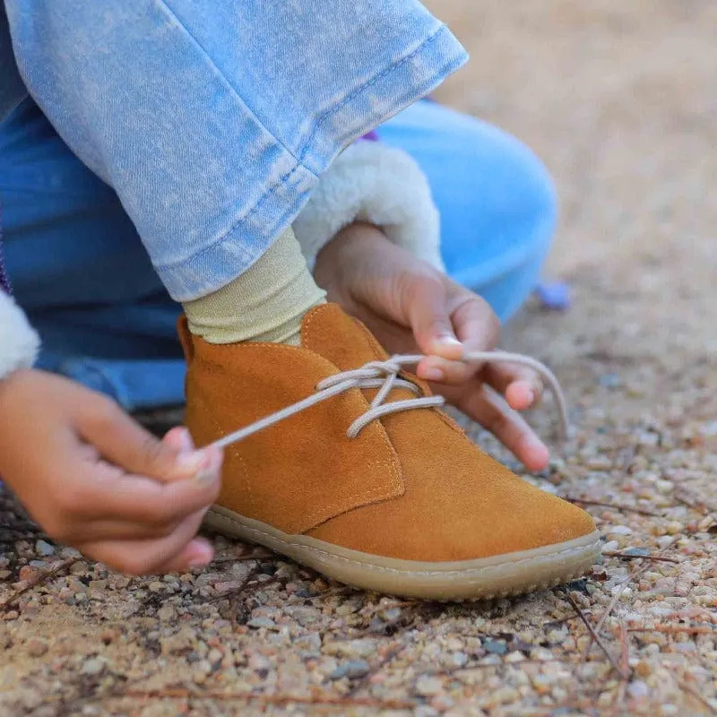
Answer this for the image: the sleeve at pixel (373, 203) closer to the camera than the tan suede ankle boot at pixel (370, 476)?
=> No.
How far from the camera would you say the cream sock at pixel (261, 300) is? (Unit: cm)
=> That's 63.5 centimetres.
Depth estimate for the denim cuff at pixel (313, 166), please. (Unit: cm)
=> The camera is 61.7 centimetres from the denim cuff at pixel (313, 166).
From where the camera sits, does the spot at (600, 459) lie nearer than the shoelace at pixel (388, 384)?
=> No.
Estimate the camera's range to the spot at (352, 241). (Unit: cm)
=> Close to 75.0 centimetres.
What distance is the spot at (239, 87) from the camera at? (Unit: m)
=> That's 0.604 metres.
